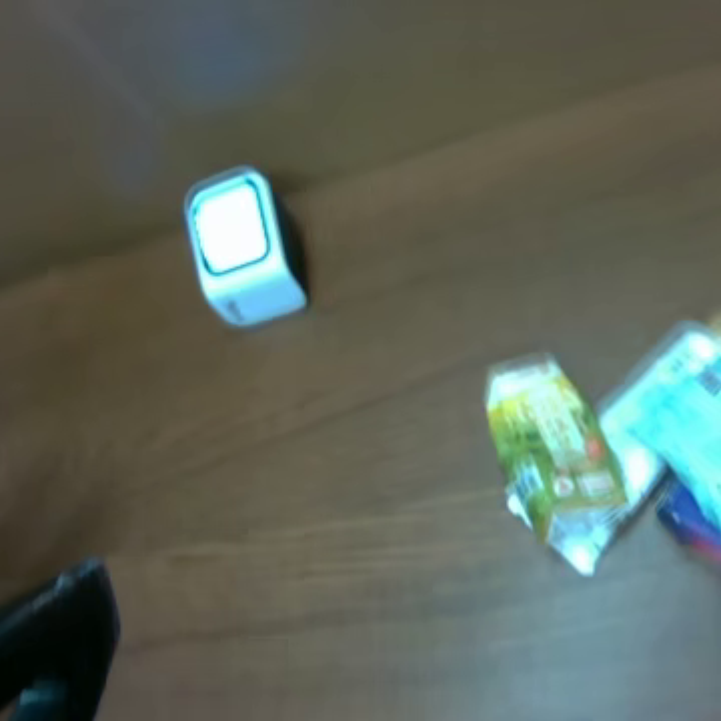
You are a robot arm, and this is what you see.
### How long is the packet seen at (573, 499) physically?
14.9 centimeters.

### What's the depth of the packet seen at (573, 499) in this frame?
42.6 centimeters.

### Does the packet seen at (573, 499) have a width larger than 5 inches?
No.

